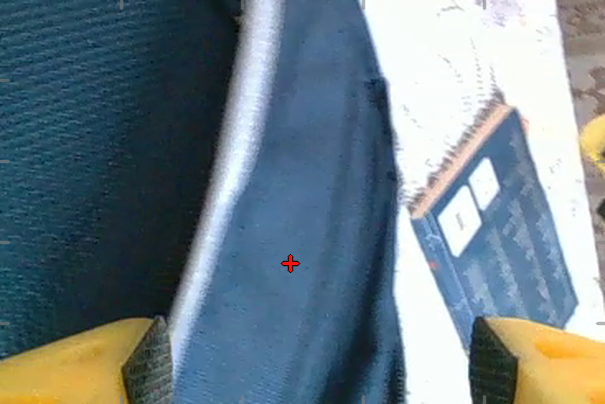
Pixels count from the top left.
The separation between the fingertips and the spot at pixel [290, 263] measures 0.075 m.
